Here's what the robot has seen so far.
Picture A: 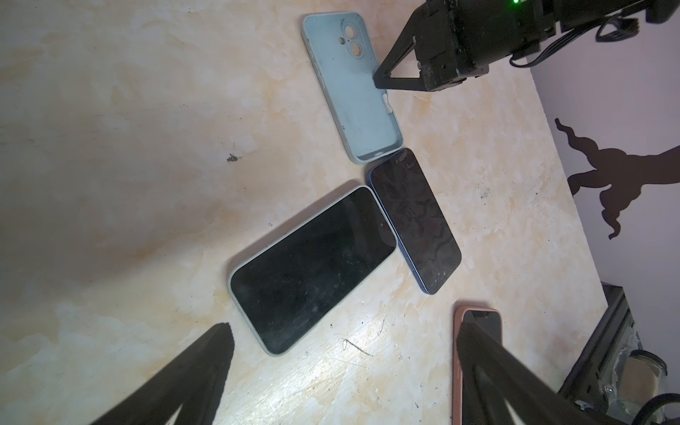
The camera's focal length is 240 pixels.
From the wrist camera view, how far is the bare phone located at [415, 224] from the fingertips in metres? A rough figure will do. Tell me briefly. 0.19 m away.
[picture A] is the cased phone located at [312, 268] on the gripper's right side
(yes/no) no
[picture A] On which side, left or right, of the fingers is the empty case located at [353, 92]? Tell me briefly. It's right for the empty case located at [353, 92].
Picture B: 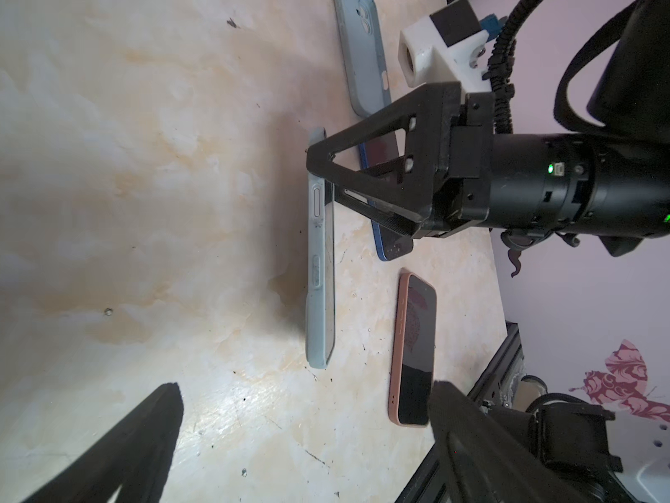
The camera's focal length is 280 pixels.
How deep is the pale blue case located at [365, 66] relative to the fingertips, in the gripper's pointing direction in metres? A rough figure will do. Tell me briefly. That'd be 0.33 m.
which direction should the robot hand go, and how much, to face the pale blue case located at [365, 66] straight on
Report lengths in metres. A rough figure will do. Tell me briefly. The move is 0.08 m right and 0.11 m up.
